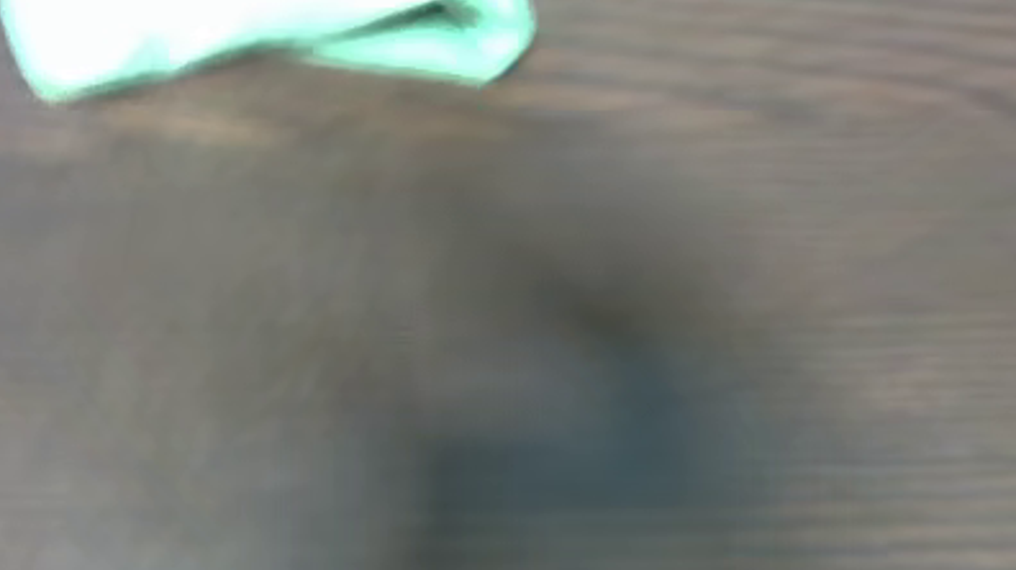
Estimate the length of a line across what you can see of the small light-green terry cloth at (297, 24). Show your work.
Real size ≈ 16.7 cm
Edge pixels: (6, 24), (534, 24)
Size in pixels = 534 - 6 = 528 px
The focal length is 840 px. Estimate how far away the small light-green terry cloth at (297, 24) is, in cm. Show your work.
Depth = focal length · real size / size in pixels = 840 · 16.7 / 528 = 26.6 cm
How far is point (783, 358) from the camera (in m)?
0.26
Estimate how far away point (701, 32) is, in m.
0.30
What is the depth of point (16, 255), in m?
0.25
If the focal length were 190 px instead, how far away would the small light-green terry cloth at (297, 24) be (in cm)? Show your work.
Depth = focal length · real size / size in pixels = 190 · 16.7 / 528 = 6.0 cm
